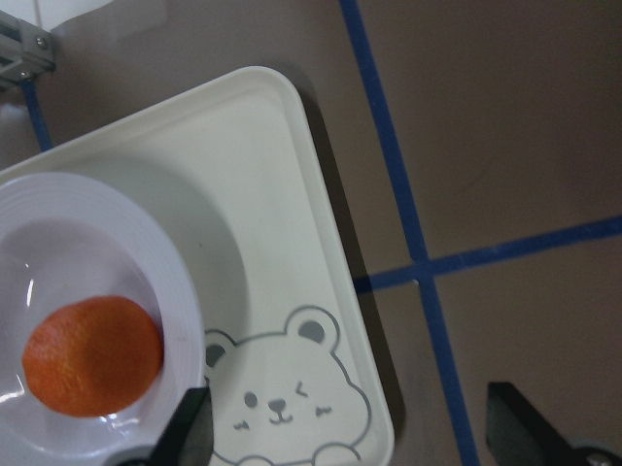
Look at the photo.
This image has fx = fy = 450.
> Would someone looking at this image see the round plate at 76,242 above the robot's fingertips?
Yep.
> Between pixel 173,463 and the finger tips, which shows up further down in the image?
Pixel 173,463.
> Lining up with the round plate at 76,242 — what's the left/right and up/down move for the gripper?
Left: 17.0 cm, then up: 3.6 cm.
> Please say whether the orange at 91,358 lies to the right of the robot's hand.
Nope.
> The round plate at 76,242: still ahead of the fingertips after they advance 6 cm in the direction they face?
Yep.
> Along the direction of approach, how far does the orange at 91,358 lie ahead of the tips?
8.3 cm.
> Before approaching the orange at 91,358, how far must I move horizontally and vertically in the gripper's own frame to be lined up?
Left: 13.2 cm, then down: 2.0 cm.
